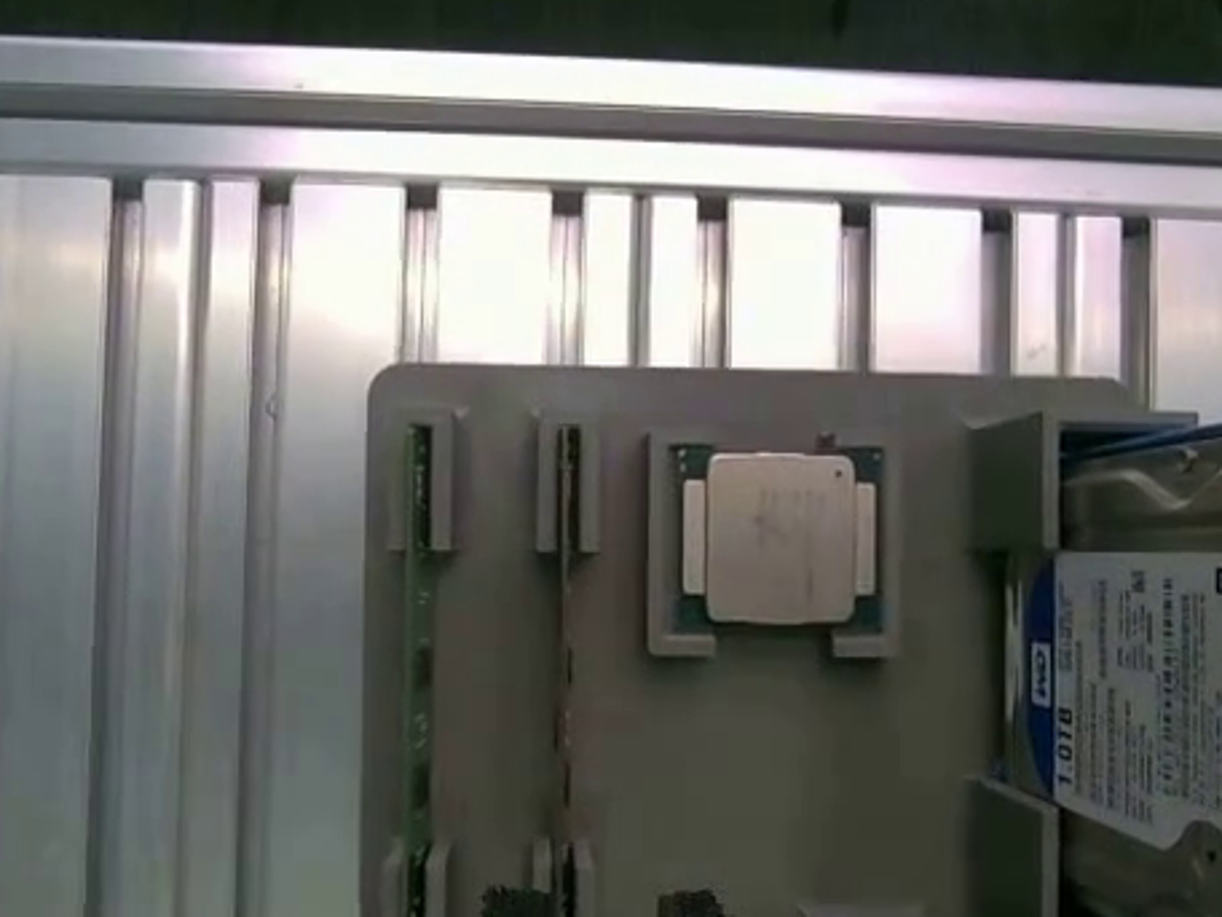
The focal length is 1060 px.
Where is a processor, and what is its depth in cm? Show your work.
Pixel: (778, 537)
Endpoints: (682, 536), (874, 536)
Apparent span = 874 - 682 = 192 px
Physical span ≈ 4.9 cm
Depth = focal length · physical span / apparent span = 1060 · 4.9 / 192 = 27.1 cm
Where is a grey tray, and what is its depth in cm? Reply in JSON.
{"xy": [773, 762], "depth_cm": 27.8}
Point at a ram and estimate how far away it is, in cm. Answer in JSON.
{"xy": [564, 682], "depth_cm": 27.1}
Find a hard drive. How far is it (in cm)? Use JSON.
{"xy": [1201, 709], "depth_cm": 19.6}
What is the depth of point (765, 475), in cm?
26.7
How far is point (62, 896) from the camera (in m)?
0.277
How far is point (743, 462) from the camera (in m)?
0.267
